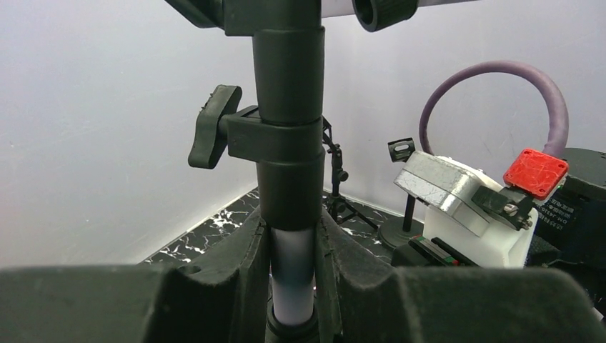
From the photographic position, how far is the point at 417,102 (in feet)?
2.125

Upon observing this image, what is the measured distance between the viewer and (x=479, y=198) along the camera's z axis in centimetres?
14.6

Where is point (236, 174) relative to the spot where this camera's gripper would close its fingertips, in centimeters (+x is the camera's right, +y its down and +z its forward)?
(-15.7, -1.9, 66.9)

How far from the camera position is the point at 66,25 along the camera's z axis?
458 mm

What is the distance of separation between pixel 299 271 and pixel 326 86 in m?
0.689

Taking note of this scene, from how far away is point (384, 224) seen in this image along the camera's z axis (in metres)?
0.684

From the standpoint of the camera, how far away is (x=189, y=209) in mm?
720

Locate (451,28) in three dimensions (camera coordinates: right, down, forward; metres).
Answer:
(0.281, -0.266, 0.559)

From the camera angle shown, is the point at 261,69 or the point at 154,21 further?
the point at 154,21

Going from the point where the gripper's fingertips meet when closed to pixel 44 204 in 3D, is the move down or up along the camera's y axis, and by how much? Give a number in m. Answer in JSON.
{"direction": "down", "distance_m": 0.031}

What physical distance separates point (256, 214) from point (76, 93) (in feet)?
1.688

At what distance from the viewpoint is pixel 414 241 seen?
0.618 ft

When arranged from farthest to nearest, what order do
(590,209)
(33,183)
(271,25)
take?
(33,183), (590,209), (271,25)

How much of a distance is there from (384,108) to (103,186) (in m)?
0.591

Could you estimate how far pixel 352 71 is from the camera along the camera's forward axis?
0.706 m

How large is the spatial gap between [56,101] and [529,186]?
1.941ft

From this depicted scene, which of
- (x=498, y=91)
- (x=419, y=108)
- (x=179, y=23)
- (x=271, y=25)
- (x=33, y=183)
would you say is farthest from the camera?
(x=419, y=108)

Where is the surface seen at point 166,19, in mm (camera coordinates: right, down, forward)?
(-248, -292, 578)

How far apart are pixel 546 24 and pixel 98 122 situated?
0.749 metres

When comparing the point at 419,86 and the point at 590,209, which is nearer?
the point at 590,209

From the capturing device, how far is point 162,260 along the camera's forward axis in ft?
2.073

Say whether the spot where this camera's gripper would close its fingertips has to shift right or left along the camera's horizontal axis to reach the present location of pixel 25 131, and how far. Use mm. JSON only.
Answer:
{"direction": "left", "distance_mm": 397}

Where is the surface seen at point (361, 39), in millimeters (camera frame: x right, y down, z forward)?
(138, -291, 664)

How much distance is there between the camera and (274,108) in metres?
0.100

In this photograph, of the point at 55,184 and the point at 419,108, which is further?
the point at 419,108

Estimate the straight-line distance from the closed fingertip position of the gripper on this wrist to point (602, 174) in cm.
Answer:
17.7

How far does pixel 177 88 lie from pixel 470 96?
22.76 inches
